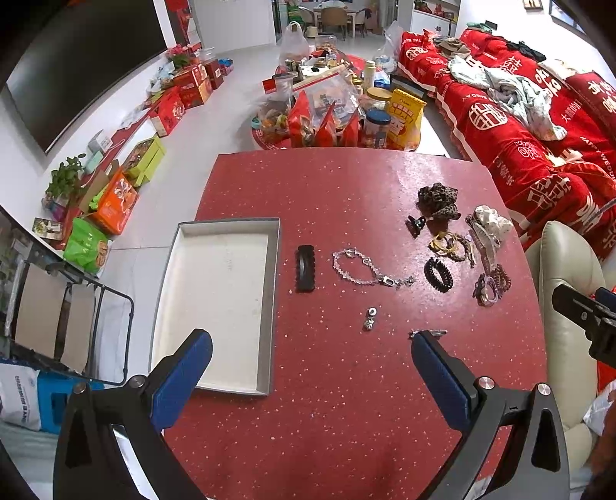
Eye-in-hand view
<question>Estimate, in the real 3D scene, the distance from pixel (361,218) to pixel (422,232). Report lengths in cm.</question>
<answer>12.4</answer>
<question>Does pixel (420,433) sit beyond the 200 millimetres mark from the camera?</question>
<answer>Yep.</answer>
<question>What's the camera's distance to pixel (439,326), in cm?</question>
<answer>33.5</answer>
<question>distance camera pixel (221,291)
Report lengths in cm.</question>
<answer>38.2</answer>
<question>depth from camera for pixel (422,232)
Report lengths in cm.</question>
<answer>42.4</answer>
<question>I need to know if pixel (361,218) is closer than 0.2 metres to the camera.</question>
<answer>Nope.</answer>
